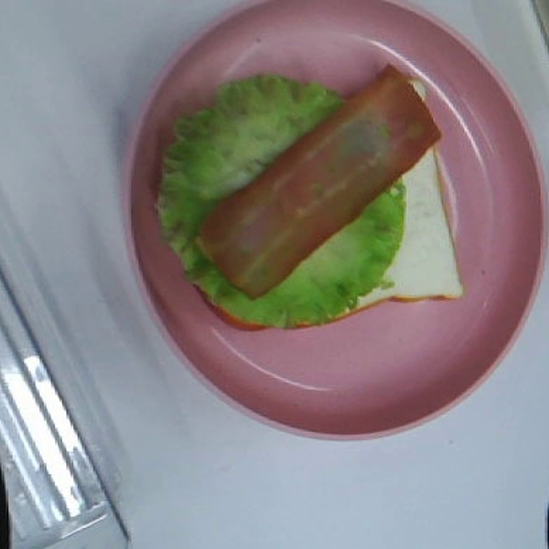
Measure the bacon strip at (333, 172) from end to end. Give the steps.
Actual span ≈ 12.6 cm
Edges: (219, 268), (421, 99)
Apparent span = √((421 - 219)² + (268 - 99)²) = 263 px
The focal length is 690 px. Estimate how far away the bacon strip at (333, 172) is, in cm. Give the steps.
Depth = focal length × actual span / apparent span = 690 × 12.6 / 263 = 33.1 cm
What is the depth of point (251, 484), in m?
0.352
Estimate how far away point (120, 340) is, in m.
0.336
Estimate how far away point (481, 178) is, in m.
0.364
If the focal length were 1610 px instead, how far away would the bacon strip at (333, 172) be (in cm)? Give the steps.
Depth = focal length × actual span / apparent span = 1610 × 12.6 / 263 = 77.1 cm
